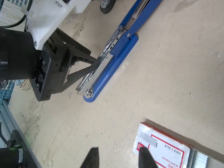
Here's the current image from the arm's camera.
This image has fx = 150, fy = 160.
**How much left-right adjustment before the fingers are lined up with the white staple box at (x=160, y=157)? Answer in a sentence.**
The side-to-side move that centers the gripper on the white staple box at (x=160, y=157) is 2.0 inches right.

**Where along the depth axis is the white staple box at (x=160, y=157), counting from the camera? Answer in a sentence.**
The distance between the lens and the white staple box at (x=160, y=157) is 7.3 inches.

